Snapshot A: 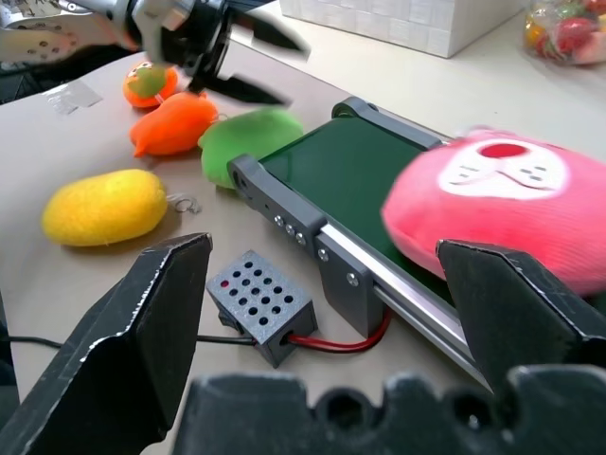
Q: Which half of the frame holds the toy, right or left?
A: left
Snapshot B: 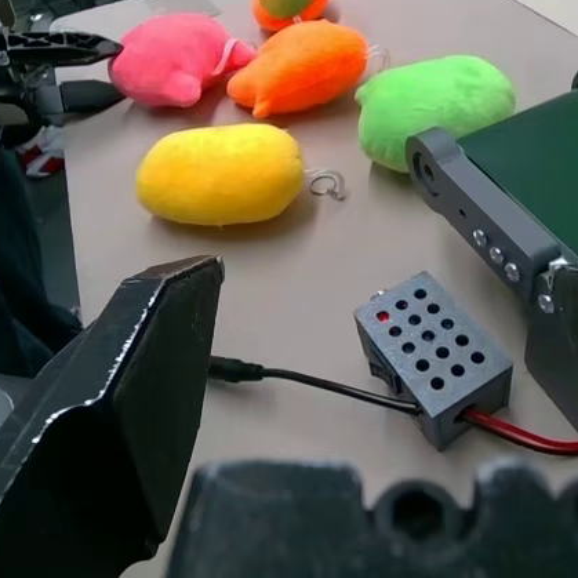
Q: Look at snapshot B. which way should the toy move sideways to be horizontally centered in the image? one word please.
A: left
